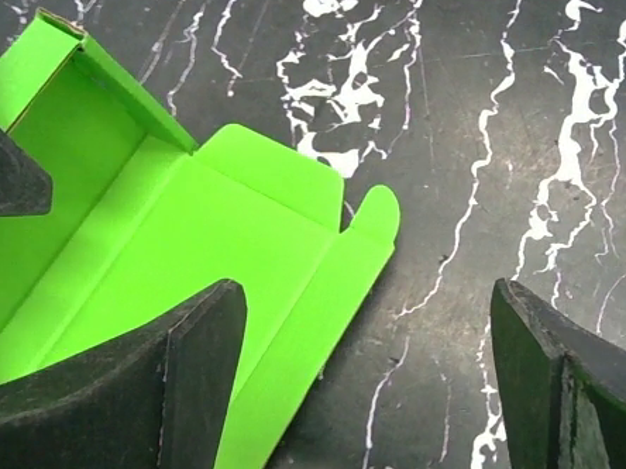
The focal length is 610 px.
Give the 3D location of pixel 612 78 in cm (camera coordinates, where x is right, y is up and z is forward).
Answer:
(13.3, 7.0, 25.5)

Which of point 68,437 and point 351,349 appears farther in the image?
point 351,349

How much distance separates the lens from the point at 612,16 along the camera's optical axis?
26.3 cm

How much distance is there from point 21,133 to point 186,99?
8.1 centimetres

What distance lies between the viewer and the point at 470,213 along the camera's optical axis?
248 mm

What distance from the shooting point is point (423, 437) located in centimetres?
22.8

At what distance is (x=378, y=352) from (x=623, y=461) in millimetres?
178

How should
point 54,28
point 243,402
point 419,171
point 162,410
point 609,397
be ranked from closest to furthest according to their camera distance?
point 609,397 < point 162,410 < point 54,28 < point 243,402 < point 419,171

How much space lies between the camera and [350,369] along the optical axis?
23.9 centimetres

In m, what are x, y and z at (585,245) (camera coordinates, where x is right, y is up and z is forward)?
(0.111, -0.005, 0.237)

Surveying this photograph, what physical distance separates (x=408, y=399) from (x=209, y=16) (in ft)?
0.642

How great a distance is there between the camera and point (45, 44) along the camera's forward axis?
20.1cm

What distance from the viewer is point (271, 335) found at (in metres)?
0.230

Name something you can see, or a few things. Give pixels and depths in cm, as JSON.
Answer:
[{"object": "paper box", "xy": [79, 244], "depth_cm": 26.4}]

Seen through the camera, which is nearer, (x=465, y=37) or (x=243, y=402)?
(x=243, y=402)

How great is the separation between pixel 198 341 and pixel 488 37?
212 mm

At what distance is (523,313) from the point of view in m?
0.111

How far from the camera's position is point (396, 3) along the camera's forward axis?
0.922ft
